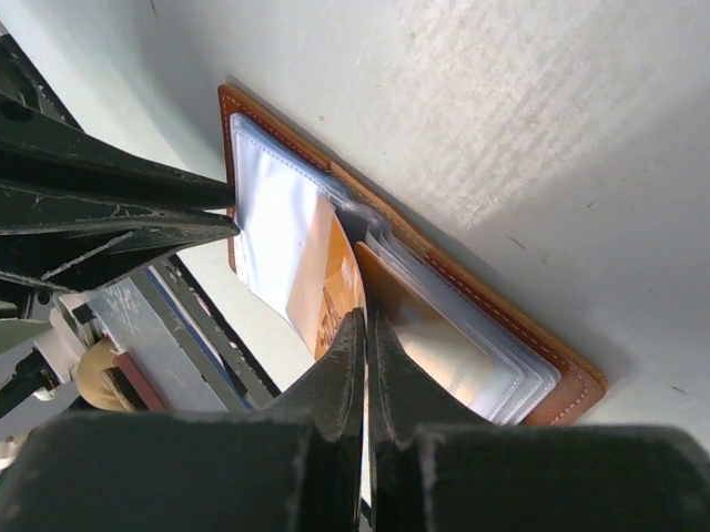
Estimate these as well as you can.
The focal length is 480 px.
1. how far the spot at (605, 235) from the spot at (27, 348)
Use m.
~2.254m
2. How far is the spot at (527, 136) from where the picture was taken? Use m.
~0.101m
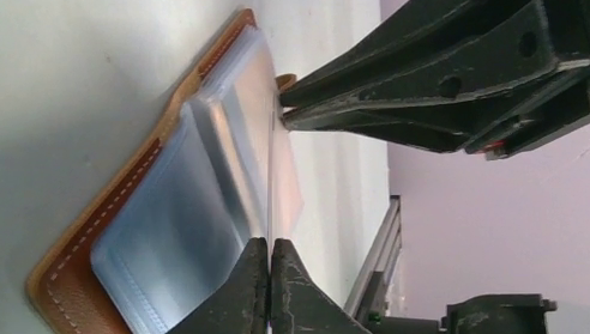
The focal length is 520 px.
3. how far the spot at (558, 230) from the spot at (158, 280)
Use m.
~0.656m
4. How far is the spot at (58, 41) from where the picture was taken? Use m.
~0.121m
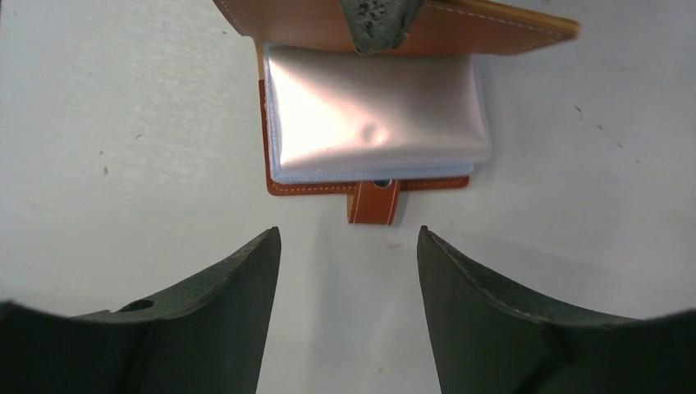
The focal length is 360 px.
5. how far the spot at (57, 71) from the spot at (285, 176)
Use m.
~0.120m
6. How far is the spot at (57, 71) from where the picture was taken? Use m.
~0.167m
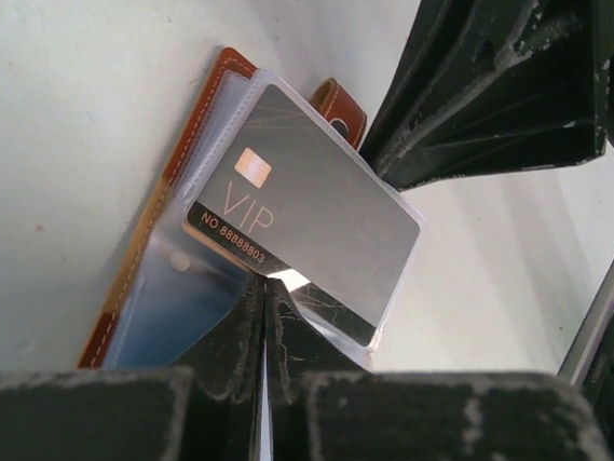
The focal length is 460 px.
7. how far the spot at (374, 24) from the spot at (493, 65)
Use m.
~0.127m
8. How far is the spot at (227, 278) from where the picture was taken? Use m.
~0.148m
